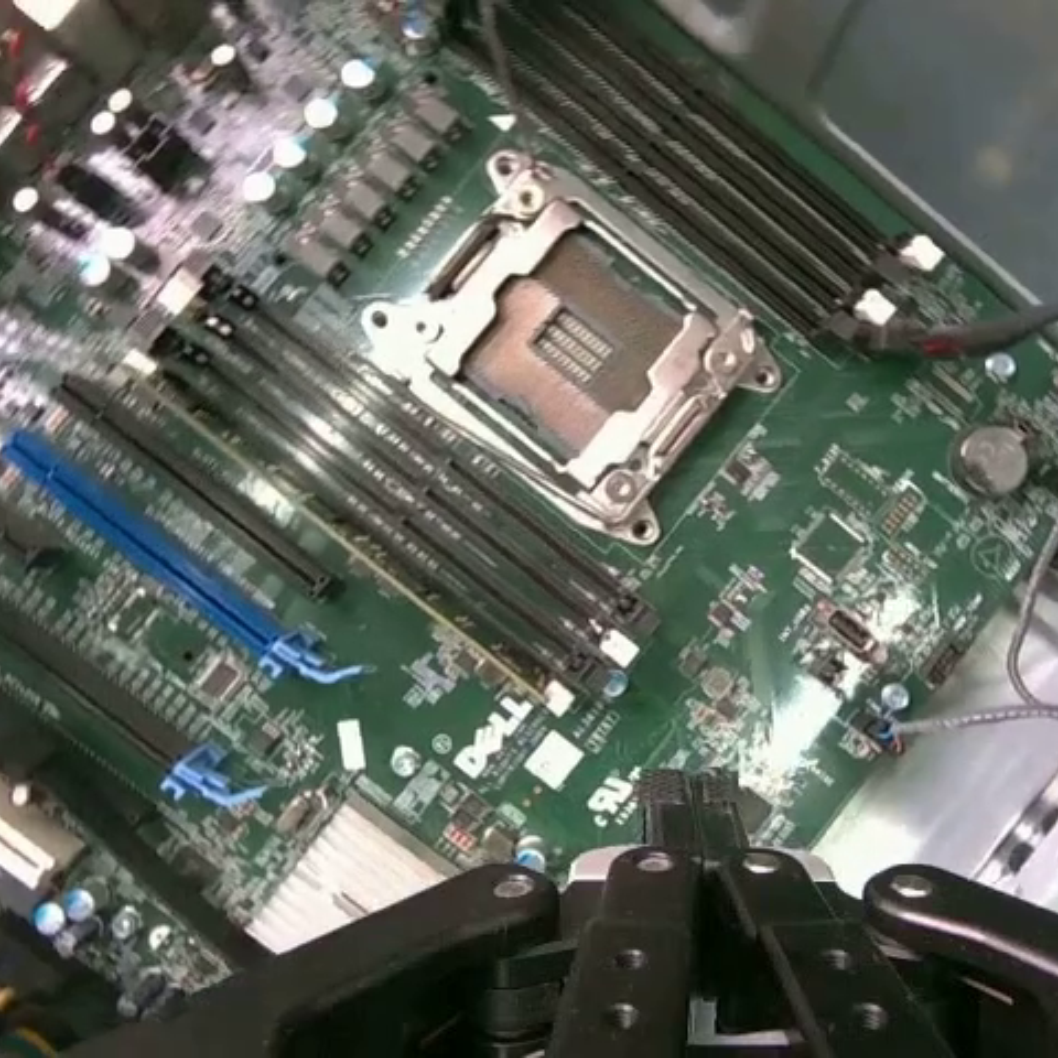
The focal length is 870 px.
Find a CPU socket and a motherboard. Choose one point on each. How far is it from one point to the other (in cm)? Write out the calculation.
CPU socket: pixel (565, 342), depth ≈ 24.5 cm
Motherboard: pixel (437, 472), depth ≈ 24.3 cm
Gap across the image ≈ 5.1 cm
Depth gap = 24.5 - 24.3 = 0.2 cm
Straight-line distance = √(gap across the image² + depth gap²) = √(5.1² + 0.2²) = 5.1 cm
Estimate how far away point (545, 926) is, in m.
0.097
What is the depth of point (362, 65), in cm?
23.6
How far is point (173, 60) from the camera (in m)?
0.240
